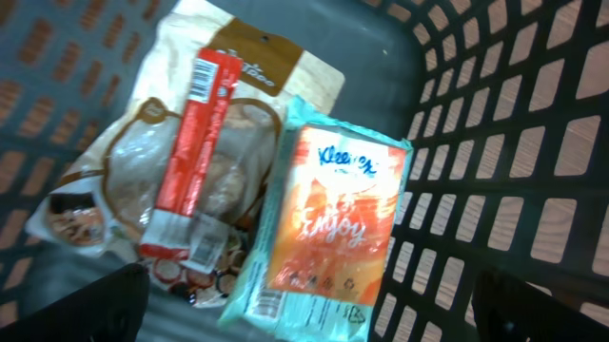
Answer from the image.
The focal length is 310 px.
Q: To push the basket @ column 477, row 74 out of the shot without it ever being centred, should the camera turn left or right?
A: left
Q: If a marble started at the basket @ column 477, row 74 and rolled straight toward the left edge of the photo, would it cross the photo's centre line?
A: yes
